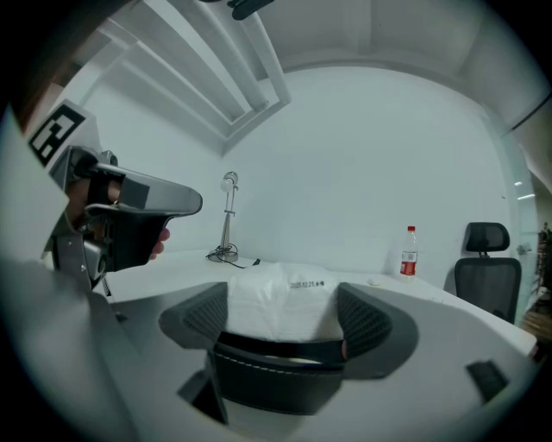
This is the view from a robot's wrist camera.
> Depth of point 365,268 from the viewer?
Options: 765 mm | 1082 mm | 541 mm
541 mm
> How much is the distance from point 320,293 to point 281,171?
Options: 1595 mm | 750 mm | 3390 mm
750 mm
> What's the distance to point 370,243 from the camera position?
Options: 546 mm | 318 mm
546 mm
> Compared with point 275,159, is point 377,282 closer to the camera?
Options: Yes | No
Yes
> Depth estimate for point 263,300, please.
Options: 22 mm | 79 mm | 42 mm
79 mm
